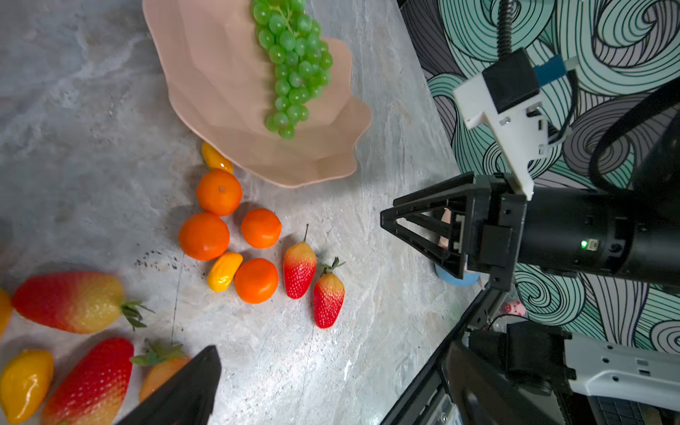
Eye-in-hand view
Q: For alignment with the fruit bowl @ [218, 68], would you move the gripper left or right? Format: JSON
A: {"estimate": "left"}
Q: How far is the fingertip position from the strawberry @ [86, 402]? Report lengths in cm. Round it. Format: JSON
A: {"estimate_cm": 19}
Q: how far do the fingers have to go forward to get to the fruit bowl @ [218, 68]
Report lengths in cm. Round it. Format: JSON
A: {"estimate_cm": 26}
